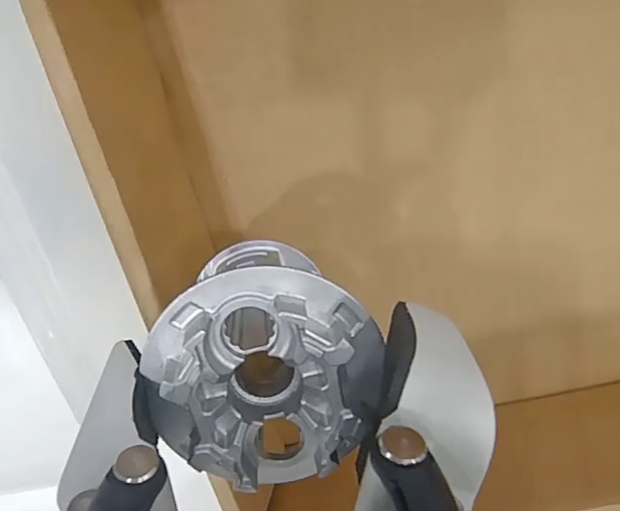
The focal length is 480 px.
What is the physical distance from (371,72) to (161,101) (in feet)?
0.250

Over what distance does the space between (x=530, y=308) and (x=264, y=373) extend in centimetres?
11.9

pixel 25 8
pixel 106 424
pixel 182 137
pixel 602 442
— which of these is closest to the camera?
pixel 106 424

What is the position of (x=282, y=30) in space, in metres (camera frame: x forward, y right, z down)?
(0.176, -0.011, -0.077)

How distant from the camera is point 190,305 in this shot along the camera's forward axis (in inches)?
4.08

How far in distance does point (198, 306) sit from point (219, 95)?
106 mm

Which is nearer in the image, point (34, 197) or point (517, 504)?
point (517, 504)

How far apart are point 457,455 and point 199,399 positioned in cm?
5.4

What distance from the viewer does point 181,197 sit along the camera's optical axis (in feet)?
0.583

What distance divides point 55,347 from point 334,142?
16.1 cm

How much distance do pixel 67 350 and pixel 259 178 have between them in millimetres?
126

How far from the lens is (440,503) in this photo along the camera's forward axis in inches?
2.89

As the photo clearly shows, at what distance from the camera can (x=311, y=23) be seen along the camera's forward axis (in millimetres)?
175

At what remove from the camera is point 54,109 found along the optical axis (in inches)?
7.88

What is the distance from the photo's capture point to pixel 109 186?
13.6 cm

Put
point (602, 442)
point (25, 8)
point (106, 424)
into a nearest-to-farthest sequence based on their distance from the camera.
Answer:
point (106, 424)
point (25, 8)
point (602, 442)

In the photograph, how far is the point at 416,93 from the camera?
175 mm

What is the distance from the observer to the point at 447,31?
17.0cm

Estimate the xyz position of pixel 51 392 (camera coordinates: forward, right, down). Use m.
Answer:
(0.228, -0.130, 0.069)

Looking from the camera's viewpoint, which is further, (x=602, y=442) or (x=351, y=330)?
(x=602, y=442)

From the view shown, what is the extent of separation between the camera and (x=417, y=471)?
0.257ft

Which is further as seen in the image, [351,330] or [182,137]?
[182,137]

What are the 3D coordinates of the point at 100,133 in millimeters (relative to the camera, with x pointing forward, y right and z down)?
(134, -59, -33)
